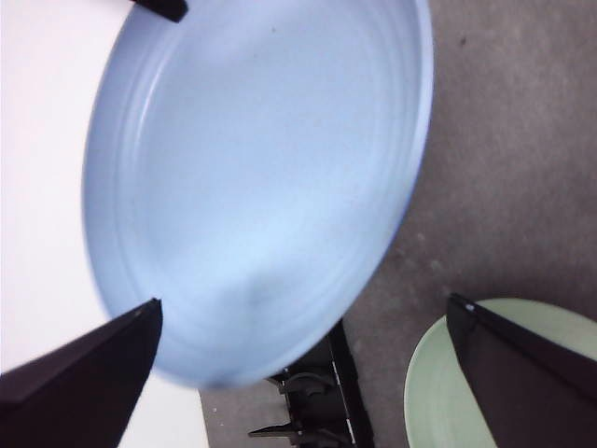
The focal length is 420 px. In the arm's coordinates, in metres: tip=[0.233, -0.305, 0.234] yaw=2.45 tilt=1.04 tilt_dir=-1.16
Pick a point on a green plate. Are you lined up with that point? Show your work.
Green plate: pixel (434, 401)
Spot straight below the gripper: (341, 306)
Offset right in the image ~ -0.127 m (as if seen from straight overhead; perspective puts the point's pixel right of the landing spot)
Offset up in the image ~ -0.108 m
Image right, in the arm's axes = (cos(yaw), sin(yaw)) = (cos(2.45), sin(2.45)) = (-0.770, 0.638)
Image up, in the arm's axes = (-sin(yaw), cos(yaw)) = (-0.638, -0.770)
Move = offset right * image right + offset up * image up = -0.127 * (-0.770, 0.638) + (-0.108) * (-0.638, -0.770) = (0.167, 0.002) m
Target = tip + move = (0.233, -0.305) + (0.167, 0.002) = (0.400, -0.303) m
Distance to move = sqrt(0.167**2 + 0.002**2) = 0.167 m
Lined up (within 0.02 m)? 0.167 >= 0.02, so no
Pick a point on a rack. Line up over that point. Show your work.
Rack: pixel (312, 411)
Spot straight below the gripper: (341, 306)
Offset right in the image ~ -0.280 m
Offset up in the image ~ -0.160 m
Image right, in the arm's axes = (cos(yaw), sin(yaw)) = (cos(2.45), sin(2.45)) = (-0.770, 0.638)
Image up, in the arm's axes = (-sin(yaw), cos(yaw)) = (-0.638, -0.770)
Move = offset right * image right + offset up * image up = -0.280 * (-0.770, 0.638) + (-0.160) * (-0.638, -0.770) = (0.318, -0.055) m
Target = tip + move = (0.233, -0.305) + (0.318, -0.055) = (0.551, -0.360) m
Distance to move = sqrt(0.318**2 + (-0.055)**2) = 0.323 m
Lined up before moving (within 0.02 m)? 0.323 >= 0.02, so no
